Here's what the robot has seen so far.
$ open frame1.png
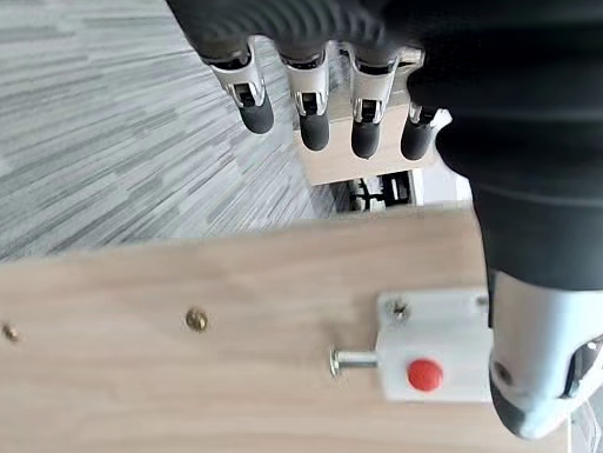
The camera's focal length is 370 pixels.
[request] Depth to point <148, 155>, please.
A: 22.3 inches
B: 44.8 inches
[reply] B
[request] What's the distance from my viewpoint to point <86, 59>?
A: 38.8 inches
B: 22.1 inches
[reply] A
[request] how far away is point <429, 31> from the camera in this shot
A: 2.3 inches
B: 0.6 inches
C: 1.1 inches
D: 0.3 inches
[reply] A
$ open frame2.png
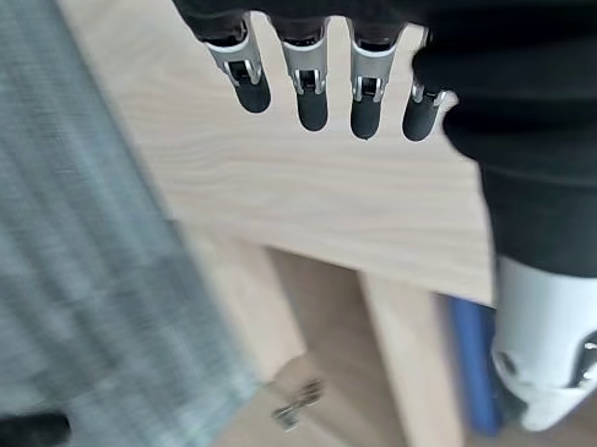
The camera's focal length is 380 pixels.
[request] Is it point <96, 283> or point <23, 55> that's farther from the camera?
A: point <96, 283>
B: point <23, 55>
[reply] A
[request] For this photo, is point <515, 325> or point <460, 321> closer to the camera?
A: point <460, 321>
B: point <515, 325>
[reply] B
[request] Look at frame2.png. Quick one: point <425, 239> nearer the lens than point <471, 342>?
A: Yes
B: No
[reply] A
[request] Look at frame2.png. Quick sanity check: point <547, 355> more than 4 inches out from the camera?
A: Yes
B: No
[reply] B
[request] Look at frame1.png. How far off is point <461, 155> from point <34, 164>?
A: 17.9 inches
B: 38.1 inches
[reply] B
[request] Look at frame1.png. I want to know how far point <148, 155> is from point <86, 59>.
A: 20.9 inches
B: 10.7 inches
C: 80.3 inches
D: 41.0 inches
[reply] B
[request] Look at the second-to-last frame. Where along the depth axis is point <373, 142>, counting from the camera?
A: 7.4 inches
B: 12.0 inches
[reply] A
